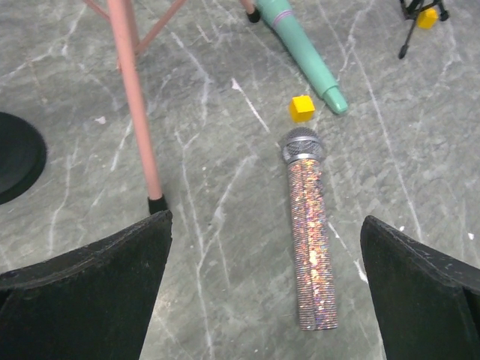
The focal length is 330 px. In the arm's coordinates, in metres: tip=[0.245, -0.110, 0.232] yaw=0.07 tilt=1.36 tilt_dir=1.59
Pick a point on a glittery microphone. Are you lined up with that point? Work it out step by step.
Glittery microphone: at (302, 150)
Going straight down, the gripper lands at: (226, 289)
Gap right in the picture ≈ 0.073 m
Gap up in the picture ≈ 0.153 m
Picture right, in the arm's axes = (cos(yaw), sin(yaw)) = (cos(0.07), sin(0.07)) = (0.998, 0.070)
Picture up, in the arm's axes = (-sin(yaw), cos(yaw)) = (-0.070, 0.998)
Move = gap right · picture right + gap up · picture up = 0.073 · (0.998, 0.070) + 0.153 · (-0.070, 0.998) = (0.062, 0.158) m
Goal = tip + move = (0.245, -0.110) + (0.062, 0.158) = (0.307, 0.048) m
Length of the move = √(0.062² + 0.158²) = 0.170 m
Lined up (within 0.02 m)? 0.170 ≥ 0.02, so no
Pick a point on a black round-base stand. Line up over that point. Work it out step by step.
Black round-base stand: at (2, 142)
Going straight down, the gripper lands at: (226, 289)
Gap right in the picture ≈ -0.245 m
Gap up in the picture ≈ 0.134 m
Picture right, in the arm's axes = (cos(yaw), sin(yaw)) = (cos(0.07), sin(0.07)) = (0.998, 0.070)
Picture up, in the arm's axes = (-sin(yaw), cos(yaw)) = (-0.070, 0.998)
Move = gap right · picture right + gap up · picture up = -0.245 · (0.998, 0.070) + 0.134 · (-0.070, 0.998) = (-0.254, 0.117) m
Goal = tip + move = (0.245, -0.110) + (-0.254, 0.117) = (-0.009, 0.007) m
Length of the move = √((-0.254)² + 0.117²) = 0.280 m
Already lined up (within 0.02 m)? 0.280 ≥ 0.02, so no
